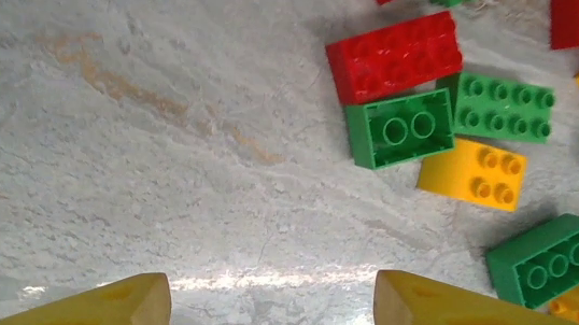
Were the red brick located at (394, 56) moved across to the gripper's other side, would it appear right of the gripper in the image? no
If you rotated this photo by 180 degrees, would the green brick located at (399, 127) be the lower of the two, compared with the red brick located at (394, 56)? no
